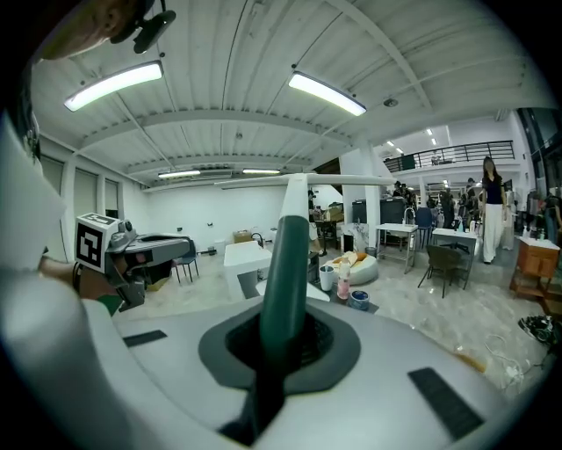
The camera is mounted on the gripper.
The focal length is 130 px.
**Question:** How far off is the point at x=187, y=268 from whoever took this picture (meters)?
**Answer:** 3.06 meters or so.

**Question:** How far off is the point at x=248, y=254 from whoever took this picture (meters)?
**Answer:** 2.24 meters or so.

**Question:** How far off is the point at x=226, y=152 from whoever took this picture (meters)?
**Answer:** 3.04 meters or so.

